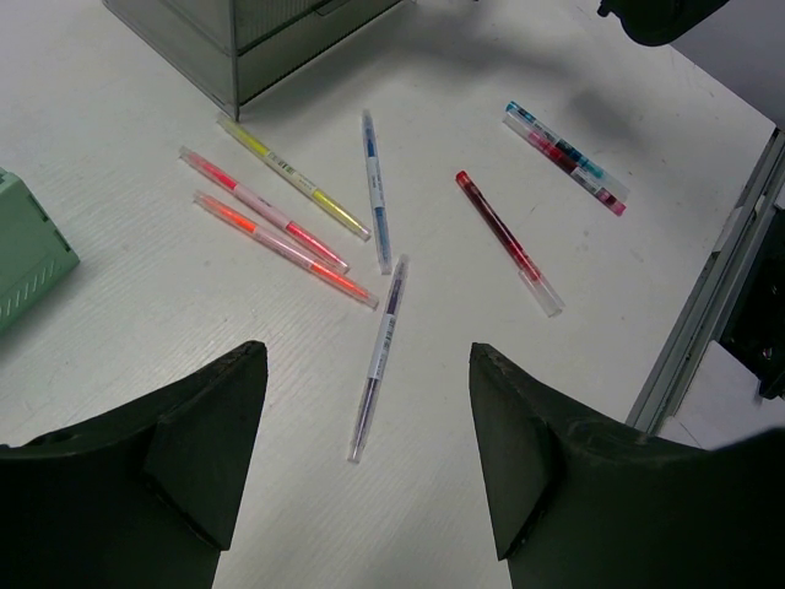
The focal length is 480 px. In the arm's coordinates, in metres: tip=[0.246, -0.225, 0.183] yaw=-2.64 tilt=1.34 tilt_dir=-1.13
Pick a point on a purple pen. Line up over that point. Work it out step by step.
Purple pen: at (378, 356)
Where the gripper would land: (307, 442)
Error right in the picture: about 0.044 m
Error up in the picture: about 0.059 m
Picture right, in the arm's axes = (cos(yaw), sin(yaw)) = (cos(-2.64), sin(-2.64)) = (-0.877, -0.481)
Picture up, in the arm's axes = (-sin(yaw), cos(yaw)) = (0.481, -0.877)
Move = error right * picture right + error up * picture up = 0.044 * (-0.877, -0.481) + 0.059 * (0.481, -0.877) = (-0.010, -0.073) m
New position = tip + move = (0.246, -0.225) + (-0.010, -0.073) = (0.236, -0.298) m
Length of the move = sqrt((-0.010)^2 + (-0.073)^2) = 0.074 m
Lined up already (within 0.02 m)? 0.074 >= 0.02, so no
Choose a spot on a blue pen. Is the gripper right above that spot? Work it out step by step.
Blue pen: at (374, 184)
Where the gripper would land: (307, 442)
Error right in the picture: about 0.038 m
Error up in the picture: about 0.200 m
Picture right, in the arm's axes = (cos(yaw), sin(yaw)) = (cos(-2.64), sin(-2.64)) = (-0.877, -0.481)
Picture up, in the arm's axes = (-sin(yaw), cos(yaw)) = (0.481, -0.877)
Move = error right * picture right + error up * picture up = 0.038 * (-0.877, -0.481) + 0.200 * (0.481, -0.877) = (0.063, -0.194) m
New position = tip + move = (0.246, -0.225) + (0.063, -0.194) = (0.309, -0.419) m
Length of the move = sqrt(0.063^2 + (-0.194)^2) = 0.204 m
Lined up (within 0.02 m)? 0.204 >= 0.02, so no
